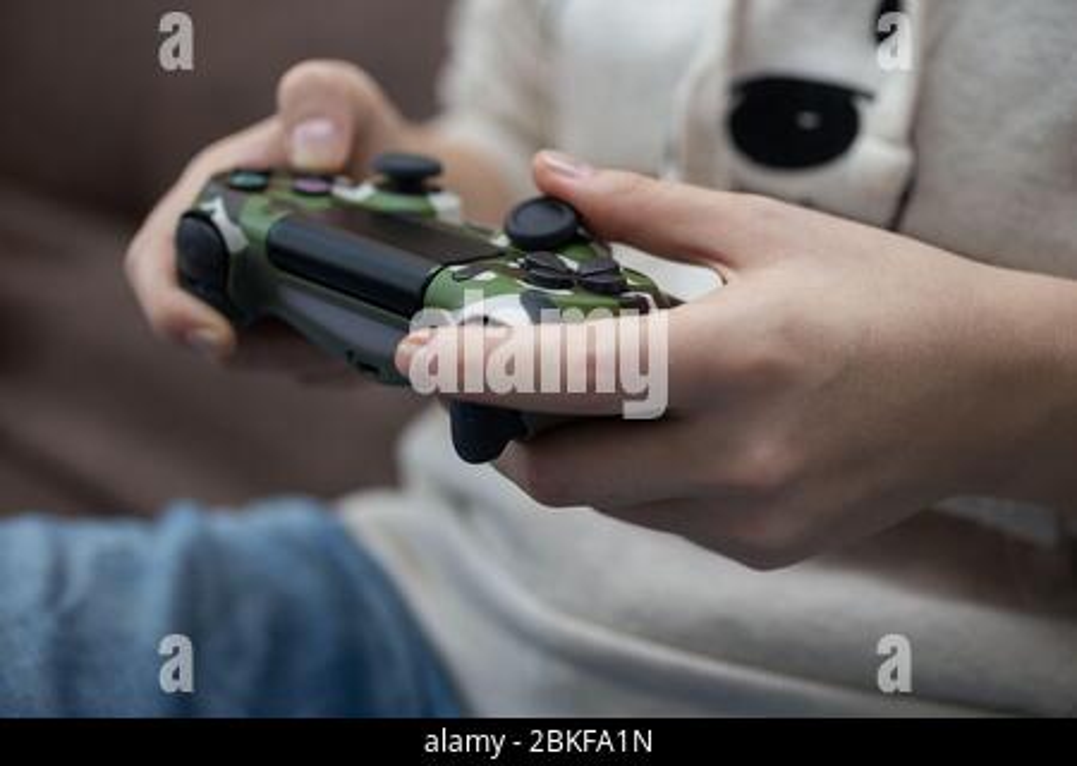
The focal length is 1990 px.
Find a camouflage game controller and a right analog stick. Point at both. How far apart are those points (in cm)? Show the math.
Camouflage game controller: at (393, 269), depth ≈ 51.4 cm
Right analog stick: at (542, 223), depth ≈ 52.8 cm
Gap in the image plane ≈ 4.1 cm
Depth gap = 52.8 - 51.4 = 1.4 cm
Distance = √(gap in the image plane² + depth gap²) = √(4.1² + 1.4²) = 4.3 cm
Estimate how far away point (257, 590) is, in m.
0.672
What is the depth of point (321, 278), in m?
0.539
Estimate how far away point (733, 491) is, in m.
0.505
